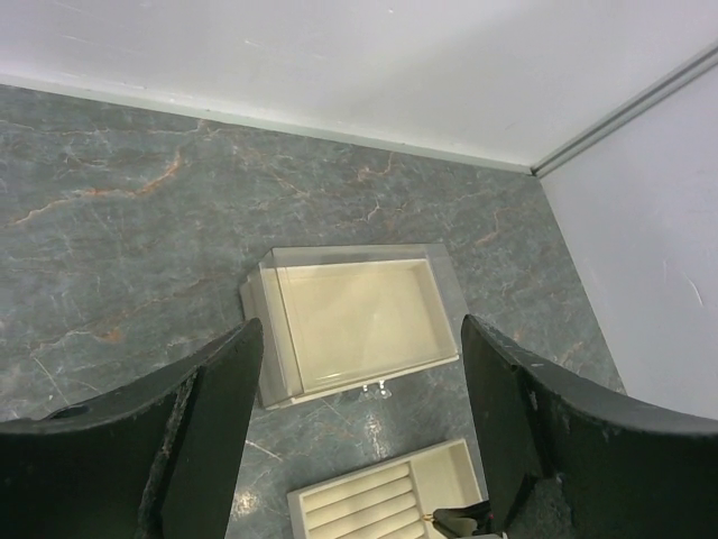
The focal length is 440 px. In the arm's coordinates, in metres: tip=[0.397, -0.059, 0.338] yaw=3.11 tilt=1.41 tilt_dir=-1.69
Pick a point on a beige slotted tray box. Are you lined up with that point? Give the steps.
Beige slotted tray box: pixel (375, 502)
Where the gripper would land if it went straight down: (180, 444)
Gap right in the image ~ 0.203 m
Gap up in the image ~ -0.044 m
Image right, in the arm's axes = (cos(yaw), sin(yaw)) = (cos(3.11), sin(3.11)) = (-1.000, 0.032)
Image up, in the arm's axes = (-sin(yaw), cos(yaw)) = (-0.032, -1.000)
Move = gap right * image right + gap up * image up = 0.203 * (-1.000, 0.032) + (-0.044) * (-0.032, -1.000) = (-0.202, 0.050) m
Target = tip + move = (0.397, -0.059) + (-0.202, 0.050) = (0.195, -0.009) m
Length of the move = sqrt((-0.202)**2 + 0.050**2) = 0.208 m
Lined up (within 0.02 m)? 0.208 >= 0.02, so no
